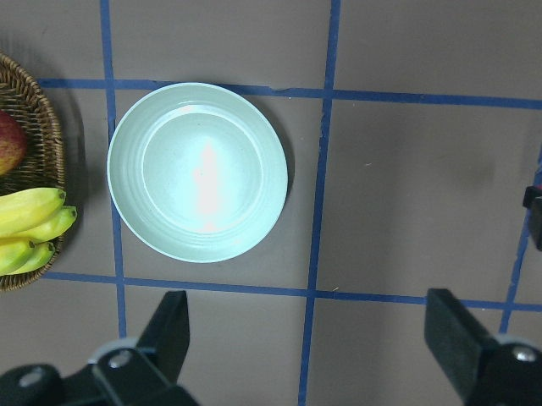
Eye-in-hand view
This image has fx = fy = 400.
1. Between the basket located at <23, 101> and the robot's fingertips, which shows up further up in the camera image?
the basket located at <23, 101>
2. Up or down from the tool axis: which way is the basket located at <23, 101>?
up
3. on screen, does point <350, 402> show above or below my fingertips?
below
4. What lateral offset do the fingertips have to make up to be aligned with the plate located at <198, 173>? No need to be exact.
left: 107 mm
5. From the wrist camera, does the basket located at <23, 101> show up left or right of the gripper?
left
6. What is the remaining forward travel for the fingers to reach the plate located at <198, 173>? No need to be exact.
292 mm
